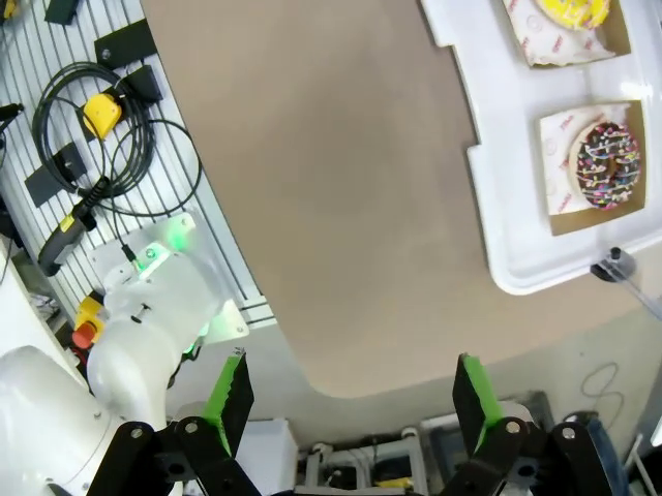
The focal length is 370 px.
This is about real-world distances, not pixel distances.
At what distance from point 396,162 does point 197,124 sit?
20.6cm

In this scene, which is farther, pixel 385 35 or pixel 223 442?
pixel 385 35

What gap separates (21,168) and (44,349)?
0.374 metres

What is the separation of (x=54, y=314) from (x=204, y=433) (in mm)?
970

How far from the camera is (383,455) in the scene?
1.856 metres

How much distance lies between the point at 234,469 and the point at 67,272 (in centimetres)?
70.9

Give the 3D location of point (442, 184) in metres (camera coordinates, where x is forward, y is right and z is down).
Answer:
(0.368, 0.113, -0.074)

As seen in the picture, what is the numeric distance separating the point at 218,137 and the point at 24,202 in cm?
50.4

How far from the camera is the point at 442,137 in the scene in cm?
34.7

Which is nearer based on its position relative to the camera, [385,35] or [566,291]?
[385,35]

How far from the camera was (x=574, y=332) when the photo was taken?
44.9 centimetres

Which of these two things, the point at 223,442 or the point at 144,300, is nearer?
the point at 223,442

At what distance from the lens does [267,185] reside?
0.376 m

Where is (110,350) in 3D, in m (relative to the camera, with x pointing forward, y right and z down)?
(0.375, -0.258, 0.110)

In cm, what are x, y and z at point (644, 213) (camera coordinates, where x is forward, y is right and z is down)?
(35.0, 39.3, -5.4)

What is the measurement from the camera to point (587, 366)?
1.769 m

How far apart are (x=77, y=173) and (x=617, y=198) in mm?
753

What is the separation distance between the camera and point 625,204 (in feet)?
1.077

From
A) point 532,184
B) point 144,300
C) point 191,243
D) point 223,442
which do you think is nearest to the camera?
point 223,442

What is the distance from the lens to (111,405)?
13.84 inches

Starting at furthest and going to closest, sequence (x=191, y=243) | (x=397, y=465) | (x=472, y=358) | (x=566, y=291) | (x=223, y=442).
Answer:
(x=397, y=465) > (x=191, y=243) > (x=566, y=291) > (x=472, y=358) > (x=223, y=442)

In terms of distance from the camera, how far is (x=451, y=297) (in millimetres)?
428

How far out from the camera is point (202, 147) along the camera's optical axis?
35.9cm
